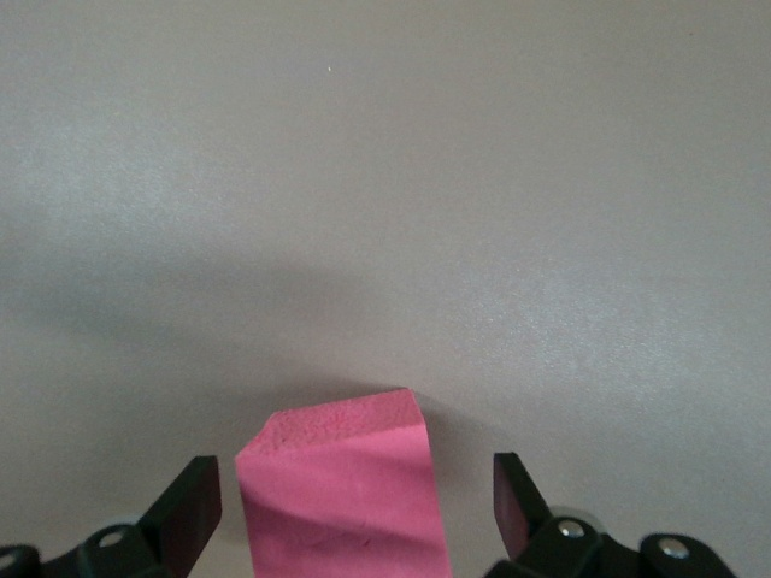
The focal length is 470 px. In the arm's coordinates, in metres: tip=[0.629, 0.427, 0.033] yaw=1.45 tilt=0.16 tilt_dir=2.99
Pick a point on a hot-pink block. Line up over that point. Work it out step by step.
Hot-pink block: pixel (335, 476)
Where the gripper would land: (357, 460)
Offset right in the image ≈ -0.005 m
Offset up in the image ≈ 0.003 m
Image right, in the arm's axes = (cos(yaw), sin(yaw)) = (cos(1.45), sin(1.45)) = (0.121, 0.993)
Image up, in the arm's axes = (-sin(yaw), cos(yaw)) = (-0.993, 0.121)
Move = offset right × image right + offset up × image up = -0.005 × (0.121, 0.993) + 0.003 × (-0.993, 0.121) = (-0.004, -0.005) m
New position = tip + move = (0.629, 0.427) + (-0.004, -0.005) = (0.625, 0.422) m
Length of the move = √((-0.004)² + (-0.005)²) = 0.006 m
Lined up to begin with (within 0.02 m)? 0.006 < 0.02, so yes
